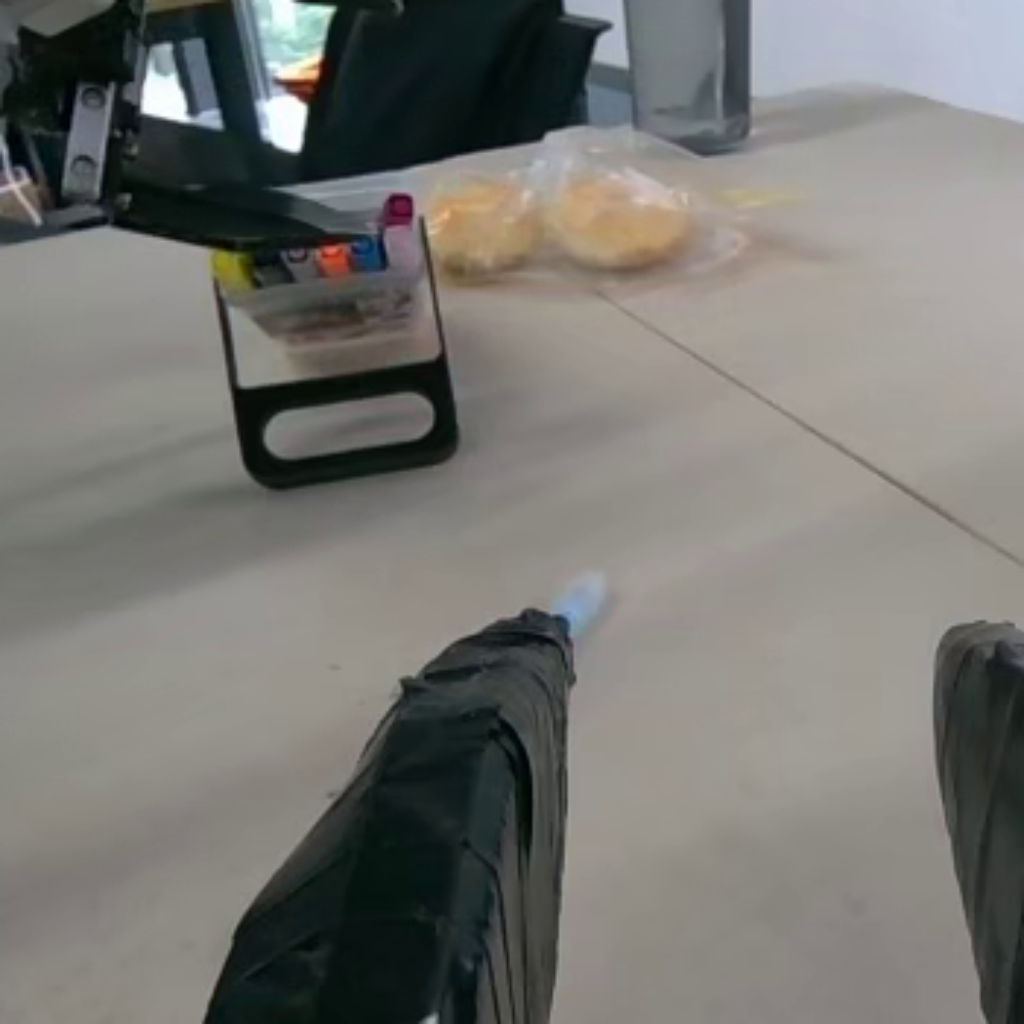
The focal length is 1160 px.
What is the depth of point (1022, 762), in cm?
7.7
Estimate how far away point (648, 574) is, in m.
0.344
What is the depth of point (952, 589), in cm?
32.9
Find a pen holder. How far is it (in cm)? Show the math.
Location: (358, 337)
Opposite edges: (230, 378), (443, 341)
Span in pixels = √((443 - 230)² + (378 - 341)²) = 216 px
Actual span ≈ 7.5 cm
Distance from the camera = focal length · actual span / span in pixels = 1160 · 7.5 / 216 = 40.3 cm
